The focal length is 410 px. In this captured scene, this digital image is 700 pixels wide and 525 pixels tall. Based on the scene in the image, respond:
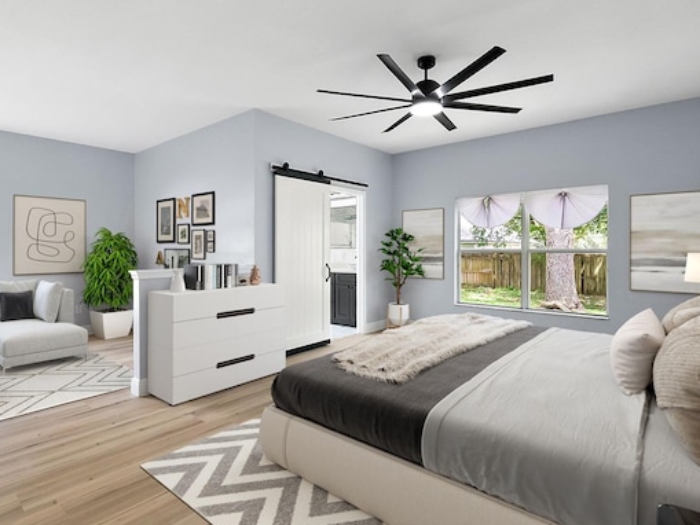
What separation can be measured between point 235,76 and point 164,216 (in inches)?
110

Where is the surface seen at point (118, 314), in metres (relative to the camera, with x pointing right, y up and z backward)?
(-3.16, -0.70, -5.47)

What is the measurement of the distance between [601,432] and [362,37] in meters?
2.70

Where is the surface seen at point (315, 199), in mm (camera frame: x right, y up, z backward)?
(-430, 774, -4975)

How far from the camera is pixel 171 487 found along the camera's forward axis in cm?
211

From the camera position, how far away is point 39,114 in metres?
4.34

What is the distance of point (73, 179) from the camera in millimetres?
5549

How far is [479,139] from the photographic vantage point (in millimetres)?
5409

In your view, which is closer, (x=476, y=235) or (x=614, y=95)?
(x=614, y=95)

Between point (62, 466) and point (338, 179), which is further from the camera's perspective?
point (338, 179)

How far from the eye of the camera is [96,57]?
3.06 metres

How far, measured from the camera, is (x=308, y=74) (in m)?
3.45

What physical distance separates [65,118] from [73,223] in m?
1.67

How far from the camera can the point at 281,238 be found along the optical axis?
457cm

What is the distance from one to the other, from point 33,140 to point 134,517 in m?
5.33

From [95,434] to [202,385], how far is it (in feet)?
2.79

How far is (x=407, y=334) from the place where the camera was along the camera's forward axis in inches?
109

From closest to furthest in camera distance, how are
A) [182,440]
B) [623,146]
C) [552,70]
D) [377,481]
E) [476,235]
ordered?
[377,481], [182,440], [552,70], [623,146], [476,235]

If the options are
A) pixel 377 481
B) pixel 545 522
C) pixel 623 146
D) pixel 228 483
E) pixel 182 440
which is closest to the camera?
pixel 545 522

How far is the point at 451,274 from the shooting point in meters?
5.75

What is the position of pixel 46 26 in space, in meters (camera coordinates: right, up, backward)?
(-2.04, 1.58, -2.62)

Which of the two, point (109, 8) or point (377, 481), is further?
point (109, 8)

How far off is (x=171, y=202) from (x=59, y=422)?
3217mm
